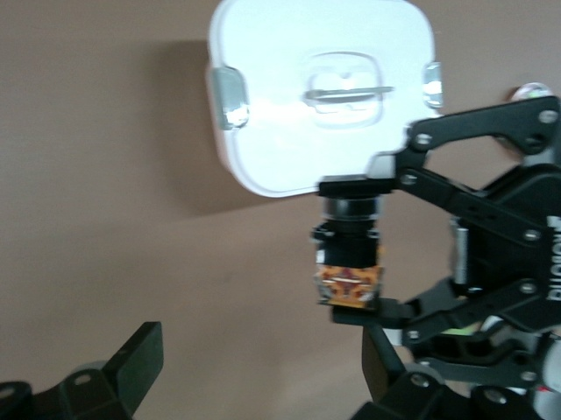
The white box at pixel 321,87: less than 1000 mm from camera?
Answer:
Yes
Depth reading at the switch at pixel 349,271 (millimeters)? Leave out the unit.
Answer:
184
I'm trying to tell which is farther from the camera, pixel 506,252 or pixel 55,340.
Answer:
pixel 55,340
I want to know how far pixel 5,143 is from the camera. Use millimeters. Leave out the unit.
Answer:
416
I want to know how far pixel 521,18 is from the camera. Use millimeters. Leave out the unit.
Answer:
789
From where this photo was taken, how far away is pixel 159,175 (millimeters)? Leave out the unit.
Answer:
495
